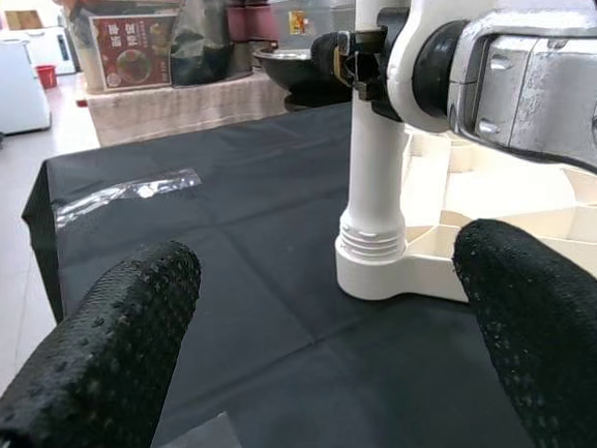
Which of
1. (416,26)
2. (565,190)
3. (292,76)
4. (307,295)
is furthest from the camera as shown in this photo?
(292,76)

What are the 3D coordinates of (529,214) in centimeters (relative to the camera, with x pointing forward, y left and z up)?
(35.4, -19.6, 0.8)

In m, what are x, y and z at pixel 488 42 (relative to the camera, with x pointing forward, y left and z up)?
(0.170, -0.078, 0.075)

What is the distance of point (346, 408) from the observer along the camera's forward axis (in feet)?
0.759

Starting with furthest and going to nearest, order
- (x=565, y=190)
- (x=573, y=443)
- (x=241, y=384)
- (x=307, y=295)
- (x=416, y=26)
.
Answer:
(x=565, y=190), (x=307, y=295), (x=241, y=384), (x=416, y=26), (x=573, y=443)

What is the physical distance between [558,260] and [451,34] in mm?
147

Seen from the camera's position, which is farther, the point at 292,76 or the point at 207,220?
the point at 292,76

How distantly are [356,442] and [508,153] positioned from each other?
156mm

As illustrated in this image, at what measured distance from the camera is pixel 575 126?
0.147m

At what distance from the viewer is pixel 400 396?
237 millimetres

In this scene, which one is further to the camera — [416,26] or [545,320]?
[416,26]

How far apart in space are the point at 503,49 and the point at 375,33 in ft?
0.259

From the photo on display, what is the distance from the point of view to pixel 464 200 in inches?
17.19

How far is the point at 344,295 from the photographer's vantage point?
0.315 meters

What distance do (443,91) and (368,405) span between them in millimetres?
168

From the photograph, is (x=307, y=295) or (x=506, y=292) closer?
(x=506, y=292)

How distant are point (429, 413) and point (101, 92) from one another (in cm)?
110.6

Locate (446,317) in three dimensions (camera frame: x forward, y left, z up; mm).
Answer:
(291, -103, -64)

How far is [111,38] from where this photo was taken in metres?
1.026

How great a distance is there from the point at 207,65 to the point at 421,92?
1.061 m

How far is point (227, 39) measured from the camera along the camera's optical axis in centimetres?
121.0

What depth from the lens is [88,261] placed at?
0.364 metres

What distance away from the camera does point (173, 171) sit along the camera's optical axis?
540 mm
